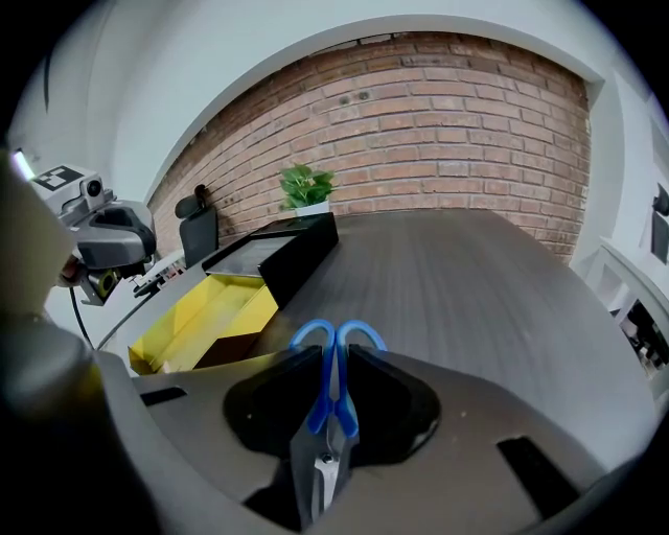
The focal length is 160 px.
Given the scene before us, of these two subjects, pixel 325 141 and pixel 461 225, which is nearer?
pixel 461 225

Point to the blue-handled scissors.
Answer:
(332, 369)

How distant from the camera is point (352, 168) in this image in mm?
544

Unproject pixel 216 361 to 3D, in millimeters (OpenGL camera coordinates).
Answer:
(-126, -99, -133)

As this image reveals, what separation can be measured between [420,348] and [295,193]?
1.513 feet

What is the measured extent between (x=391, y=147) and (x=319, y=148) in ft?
0.898

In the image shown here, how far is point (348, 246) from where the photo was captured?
14.91 inches

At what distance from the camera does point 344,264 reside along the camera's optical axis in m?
0.308

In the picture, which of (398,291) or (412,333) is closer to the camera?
(412,333)

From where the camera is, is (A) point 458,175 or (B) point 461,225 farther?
(A) point 458,175

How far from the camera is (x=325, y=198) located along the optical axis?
0.433 metres

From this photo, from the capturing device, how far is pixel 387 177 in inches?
20.62

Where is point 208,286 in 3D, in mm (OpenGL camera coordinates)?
(-264, -37, -280)

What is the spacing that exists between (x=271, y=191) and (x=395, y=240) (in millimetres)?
646

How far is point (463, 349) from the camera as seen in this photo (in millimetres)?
123

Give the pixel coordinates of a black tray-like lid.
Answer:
(277, 246)

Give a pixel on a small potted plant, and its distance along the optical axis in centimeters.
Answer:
(306,190), 41.2 centimeters

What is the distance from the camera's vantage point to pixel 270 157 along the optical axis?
1.978 ft

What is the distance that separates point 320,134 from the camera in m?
0.501

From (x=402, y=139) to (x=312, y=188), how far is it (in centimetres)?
37.8
